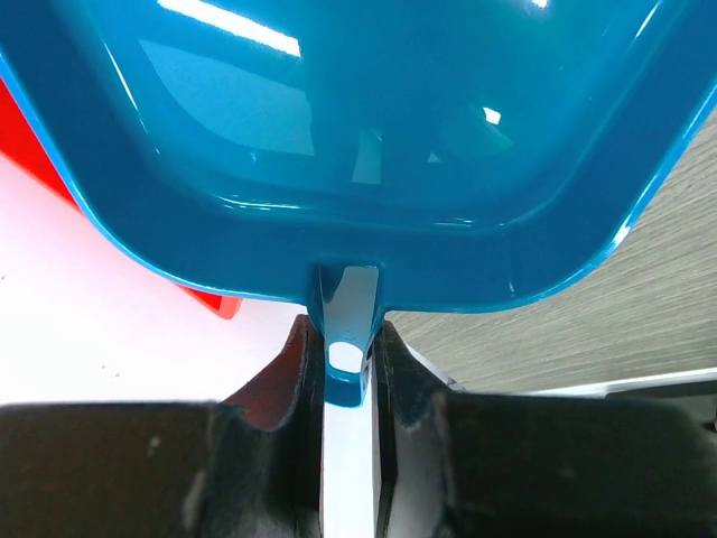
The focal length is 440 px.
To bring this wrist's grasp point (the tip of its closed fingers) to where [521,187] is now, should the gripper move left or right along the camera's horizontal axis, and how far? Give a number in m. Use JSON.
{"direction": "right", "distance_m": 0.043}

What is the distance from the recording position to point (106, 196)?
0.094 meters

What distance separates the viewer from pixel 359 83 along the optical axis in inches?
3.73

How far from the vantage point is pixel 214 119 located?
103mm

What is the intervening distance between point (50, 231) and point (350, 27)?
1.423ft

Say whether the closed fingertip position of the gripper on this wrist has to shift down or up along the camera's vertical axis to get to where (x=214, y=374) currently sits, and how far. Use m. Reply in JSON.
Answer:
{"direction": "down", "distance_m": 0.081}

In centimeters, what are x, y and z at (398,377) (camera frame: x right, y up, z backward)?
(0.8, -2.2, -9.0)

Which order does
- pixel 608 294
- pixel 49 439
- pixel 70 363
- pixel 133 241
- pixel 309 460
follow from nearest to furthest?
pixel 49 439 < pixel 309 460 < pixel 133 241 < pixel 608 294 < pixel 70 363

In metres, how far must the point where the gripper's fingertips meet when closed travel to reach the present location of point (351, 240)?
0.042

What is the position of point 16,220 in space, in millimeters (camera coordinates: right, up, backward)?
(-318, 47, -402)

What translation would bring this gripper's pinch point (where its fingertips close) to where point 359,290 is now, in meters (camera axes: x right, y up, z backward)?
(0.003, 0.013, 0.033)

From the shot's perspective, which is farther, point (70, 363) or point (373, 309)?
point (70, 363)

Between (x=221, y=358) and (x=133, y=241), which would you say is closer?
(x=133, y=241)

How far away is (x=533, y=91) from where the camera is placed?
93mm

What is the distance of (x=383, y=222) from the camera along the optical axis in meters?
0.119

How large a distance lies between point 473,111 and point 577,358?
25.9 centimetres

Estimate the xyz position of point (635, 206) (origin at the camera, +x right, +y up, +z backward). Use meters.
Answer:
(0.053, 0.012, -0.083)

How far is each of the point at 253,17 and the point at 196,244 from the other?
0.177 feet

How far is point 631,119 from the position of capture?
84 mm

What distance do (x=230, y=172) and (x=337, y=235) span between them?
3.2cm

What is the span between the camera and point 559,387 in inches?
13.44

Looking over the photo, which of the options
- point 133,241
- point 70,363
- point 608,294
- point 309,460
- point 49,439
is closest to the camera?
point 49,439

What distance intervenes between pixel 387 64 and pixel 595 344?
0.841 feet

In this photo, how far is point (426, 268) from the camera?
112mm

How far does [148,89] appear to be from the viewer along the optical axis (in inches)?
3.80

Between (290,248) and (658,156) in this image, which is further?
(290,248)

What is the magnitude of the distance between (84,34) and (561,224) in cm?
10.8
